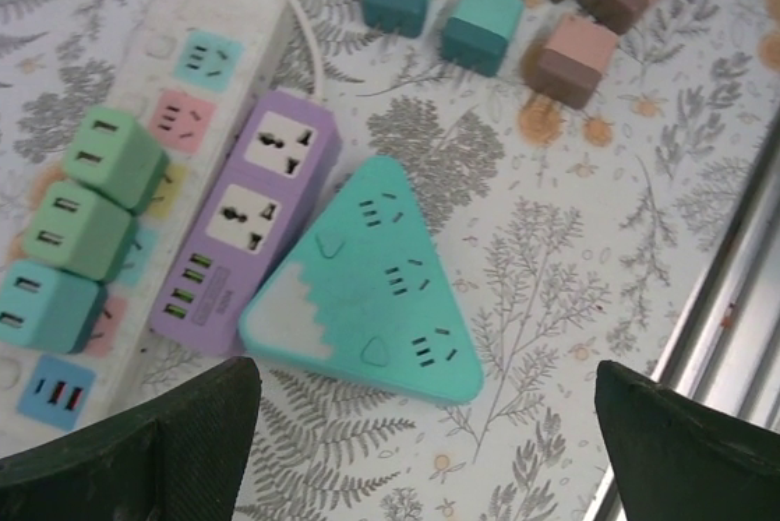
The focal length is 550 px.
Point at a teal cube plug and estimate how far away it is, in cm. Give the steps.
Location: (479, 31)
Opposite edges: (451, 16), (511, 39)
Size in the image = sqrt((511 - 451)**2 + (39 - 16)**2) = 64 px
Real size ~ 4.0 cm
Depth = focal length * real size / size in the image = 550 * 4.0 / 64 = 34.4 cm
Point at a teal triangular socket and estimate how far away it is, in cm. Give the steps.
Location: (359, 307)
Opposite edges: (247, 347), (443, 270)
Size in the image = sqrt((443 - 247)**2 + (347 - 270)**2) = 211 px
Real size ~ 11.4 cm
Depth = focal length * real size / size in the image = 550 * 11.4 / 211 = 29.7 cm
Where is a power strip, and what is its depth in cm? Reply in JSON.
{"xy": [210, 42], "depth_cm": 32.9}
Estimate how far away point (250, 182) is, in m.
0.32
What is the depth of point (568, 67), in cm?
33.9
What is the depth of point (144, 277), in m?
0.31
